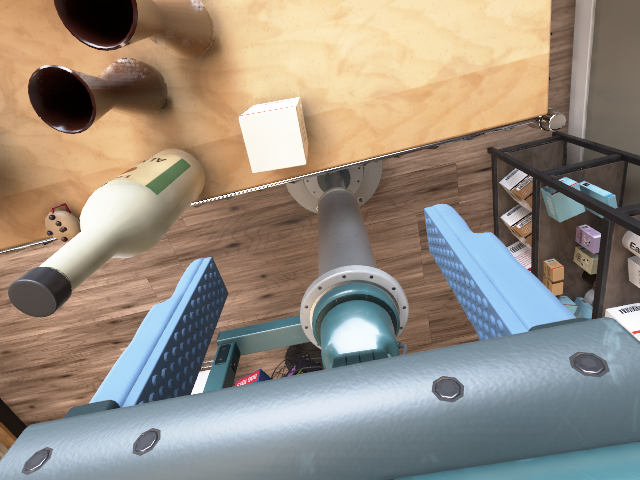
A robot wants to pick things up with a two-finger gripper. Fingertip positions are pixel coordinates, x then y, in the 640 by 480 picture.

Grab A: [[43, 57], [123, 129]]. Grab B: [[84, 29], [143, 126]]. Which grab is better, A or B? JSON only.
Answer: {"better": "A", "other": "slips"}

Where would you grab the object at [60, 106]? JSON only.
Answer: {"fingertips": [[67, 48], [104, 139]]}

